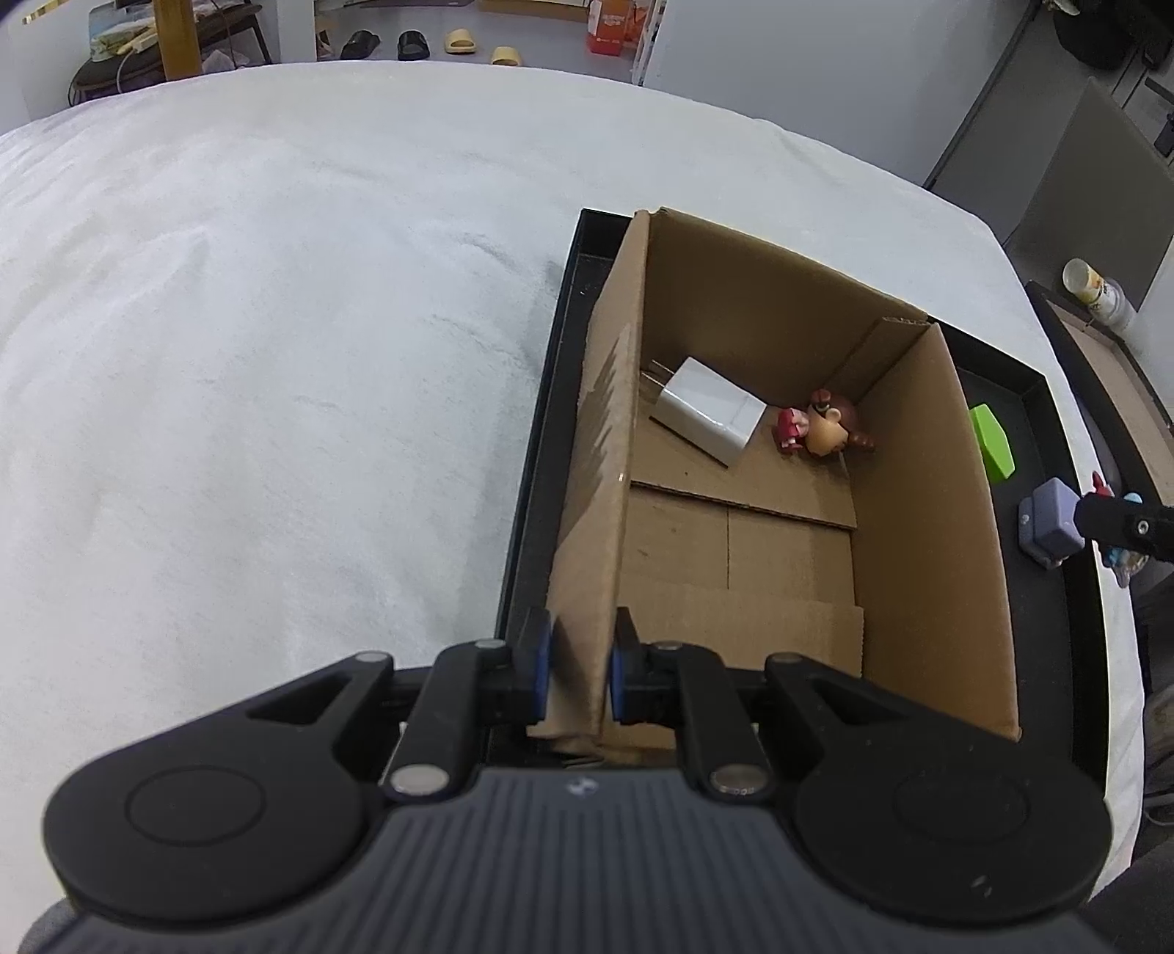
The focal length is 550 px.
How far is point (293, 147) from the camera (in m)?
0.369
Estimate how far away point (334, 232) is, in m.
0.317
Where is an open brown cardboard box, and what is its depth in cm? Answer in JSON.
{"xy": [932, 558], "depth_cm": 19.4}
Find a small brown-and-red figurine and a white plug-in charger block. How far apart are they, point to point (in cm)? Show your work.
Small brown-and-red figurine: at (826, 430), depth ≈ 25.0 cm
White plug-in charger block: at (709, 419), depth ≈ 24.5 cm
Offset across the image ≈ 6.3 cm
Depth offset = 25.0 - 24.5 = 0.5 cm
Straight-line distance = sqrt(offset across the image^2 + depth offset^2) = sqrt(6.3^2 + 0.5^2) = 6.3 cm
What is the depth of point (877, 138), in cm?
122.2
